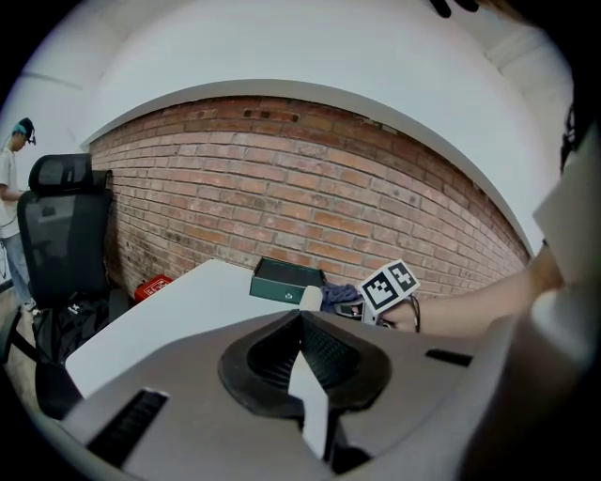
The estimated depth of the surface at x=284, y=131 from the camera is 0.455 meters.
The surface at x=224, y=188 sits 0.512 meters from the camera.
The 3D distance between the surface at x=171, y=199 and the surface at x=224, y=188 comes to 0.316 meters.
Measured from the camera, the surface at x=206, y=181 is 0.506 meters away.
